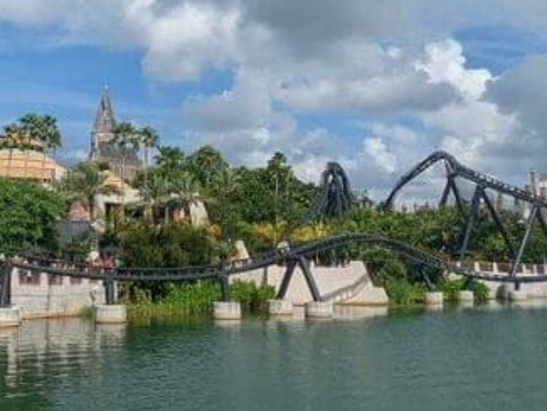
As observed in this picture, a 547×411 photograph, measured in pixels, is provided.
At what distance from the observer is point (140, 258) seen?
179ft

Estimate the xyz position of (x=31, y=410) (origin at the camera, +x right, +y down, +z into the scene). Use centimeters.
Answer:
(-617, 514, 2269)

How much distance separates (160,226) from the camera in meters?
56.2

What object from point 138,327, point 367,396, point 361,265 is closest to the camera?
point 367,396

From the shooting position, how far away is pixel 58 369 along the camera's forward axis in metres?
30.0

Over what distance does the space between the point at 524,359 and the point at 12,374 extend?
19.3 meters

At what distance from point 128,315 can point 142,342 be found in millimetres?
12369

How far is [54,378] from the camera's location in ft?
92.4

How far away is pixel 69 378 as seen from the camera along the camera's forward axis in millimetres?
28275

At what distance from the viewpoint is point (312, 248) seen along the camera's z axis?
194 feet

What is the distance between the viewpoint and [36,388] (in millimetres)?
26104

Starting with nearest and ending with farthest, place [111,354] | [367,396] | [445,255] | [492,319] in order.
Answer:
1. [367,396]
2. [111,354]
3. [492,319]
4. [445,255]

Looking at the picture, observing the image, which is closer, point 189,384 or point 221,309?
point 189,384

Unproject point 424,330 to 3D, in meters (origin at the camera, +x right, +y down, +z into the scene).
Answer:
(7.58, 6.29, 47.52)

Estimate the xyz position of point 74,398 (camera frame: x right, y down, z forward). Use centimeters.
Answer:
(-549, 523, 2465)

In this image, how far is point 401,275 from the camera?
71440mm

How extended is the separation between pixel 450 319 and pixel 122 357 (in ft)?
90.5

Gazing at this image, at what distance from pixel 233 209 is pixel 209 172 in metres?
3.80

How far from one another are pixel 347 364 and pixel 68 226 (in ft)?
119

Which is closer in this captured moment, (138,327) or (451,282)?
(138,327)

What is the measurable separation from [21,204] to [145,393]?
2825 centimetres

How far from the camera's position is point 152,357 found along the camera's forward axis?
33.7m

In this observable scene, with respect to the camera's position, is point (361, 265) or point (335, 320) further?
point (361, 265)
